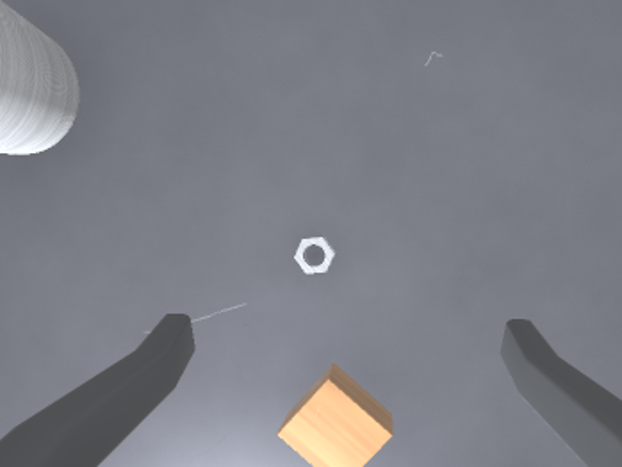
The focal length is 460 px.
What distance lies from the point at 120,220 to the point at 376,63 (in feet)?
0.47

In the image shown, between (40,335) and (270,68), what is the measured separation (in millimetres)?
175

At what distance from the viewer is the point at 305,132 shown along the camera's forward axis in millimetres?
217

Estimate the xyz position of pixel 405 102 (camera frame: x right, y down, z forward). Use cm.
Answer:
(4.4, -5.9, 20.9)

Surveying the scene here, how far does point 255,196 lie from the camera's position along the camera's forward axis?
0.728 ft

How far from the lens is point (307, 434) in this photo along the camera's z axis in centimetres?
19.8

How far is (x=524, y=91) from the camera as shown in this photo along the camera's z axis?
20.0cm

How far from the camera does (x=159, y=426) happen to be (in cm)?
23.3

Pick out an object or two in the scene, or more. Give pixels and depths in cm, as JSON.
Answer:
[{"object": "nut", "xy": [303, 259], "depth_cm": 21.1}, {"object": "block", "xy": [337, 426], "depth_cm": 19.5}]

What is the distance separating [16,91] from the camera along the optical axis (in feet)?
0.63

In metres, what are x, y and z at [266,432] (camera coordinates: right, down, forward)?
(-0.022, 0.100, 0.224)

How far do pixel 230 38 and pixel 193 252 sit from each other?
0.331ft

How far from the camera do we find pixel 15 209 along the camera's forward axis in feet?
0.79

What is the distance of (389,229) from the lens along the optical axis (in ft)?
0.69
